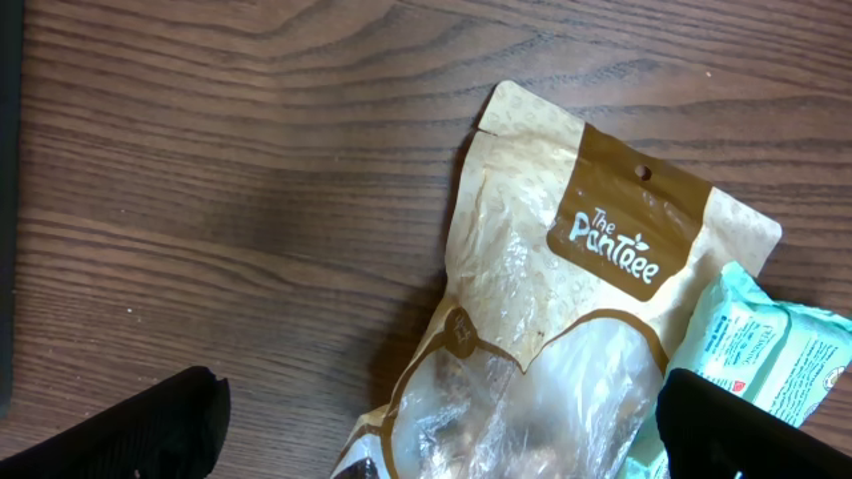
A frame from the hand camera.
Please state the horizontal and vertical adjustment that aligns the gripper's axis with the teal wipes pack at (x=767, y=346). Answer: 14.5 cm to the right; 4.7 cm down
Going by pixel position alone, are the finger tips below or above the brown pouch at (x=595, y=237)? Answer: below
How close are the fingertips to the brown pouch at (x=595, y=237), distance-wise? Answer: 11.8 cm
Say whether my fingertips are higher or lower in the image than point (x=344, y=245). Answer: lower
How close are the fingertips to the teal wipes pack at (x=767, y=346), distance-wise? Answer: 16.8 cm
